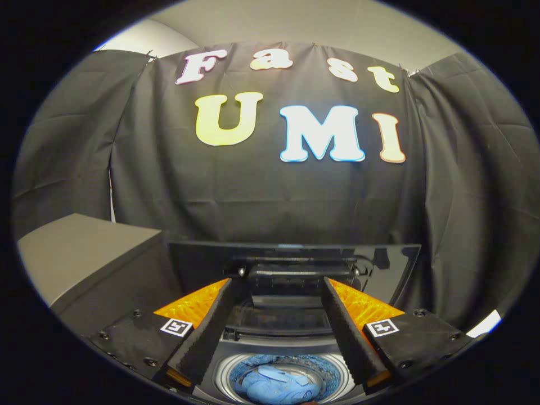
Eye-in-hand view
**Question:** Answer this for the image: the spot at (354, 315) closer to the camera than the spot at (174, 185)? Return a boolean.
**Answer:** True

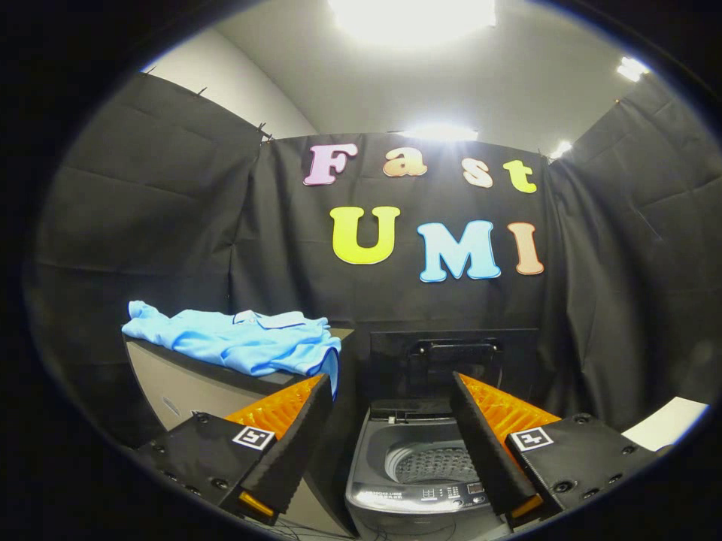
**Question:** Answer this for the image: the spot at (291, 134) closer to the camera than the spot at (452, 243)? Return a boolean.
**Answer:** False

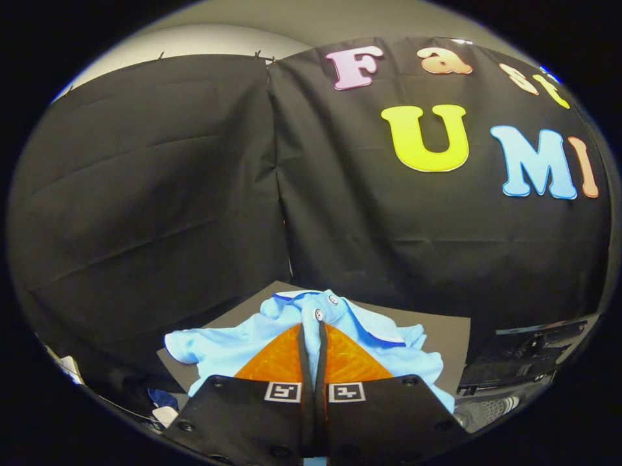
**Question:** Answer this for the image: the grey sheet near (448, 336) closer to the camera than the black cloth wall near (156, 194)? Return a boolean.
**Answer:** True

